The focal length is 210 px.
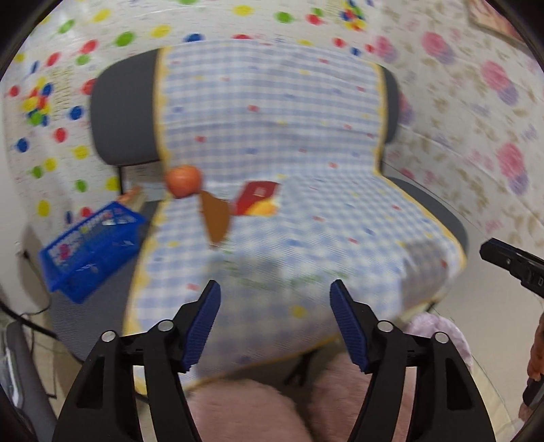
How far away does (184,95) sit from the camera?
0.335 metres

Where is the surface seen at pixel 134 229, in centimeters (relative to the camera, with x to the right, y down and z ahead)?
(-19.4, -0.3, 24.5)

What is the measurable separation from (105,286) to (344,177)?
0.555 metres

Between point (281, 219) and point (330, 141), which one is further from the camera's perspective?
point (330, 141)

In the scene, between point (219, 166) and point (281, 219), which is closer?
point (281, 219)

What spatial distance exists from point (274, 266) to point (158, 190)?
1.507 feet

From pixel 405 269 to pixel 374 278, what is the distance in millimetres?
63

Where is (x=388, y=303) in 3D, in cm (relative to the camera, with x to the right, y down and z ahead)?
(16.0, 10.0, 24.9)

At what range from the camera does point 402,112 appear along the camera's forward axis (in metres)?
0.604

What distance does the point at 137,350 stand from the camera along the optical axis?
0.198ft

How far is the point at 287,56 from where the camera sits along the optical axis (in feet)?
1.164

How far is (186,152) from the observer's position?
0.404 m

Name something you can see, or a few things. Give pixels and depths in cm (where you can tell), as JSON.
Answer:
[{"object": "basket", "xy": [92, 248]}, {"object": "packet", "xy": [257, 197], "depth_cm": 36.9}, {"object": "cloth", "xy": [289, 136], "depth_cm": 44.8}, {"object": "chair", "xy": [126, 112], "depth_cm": 31.1}, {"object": "wrapper", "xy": [215, 218], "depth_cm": 32.8}]

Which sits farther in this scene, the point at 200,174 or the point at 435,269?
the point at 200,174

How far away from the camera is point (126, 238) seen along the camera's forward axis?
0.243 metres

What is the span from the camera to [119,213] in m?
0.275

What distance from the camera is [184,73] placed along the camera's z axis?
0.315m

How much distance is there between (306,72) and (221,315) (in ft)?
1.673
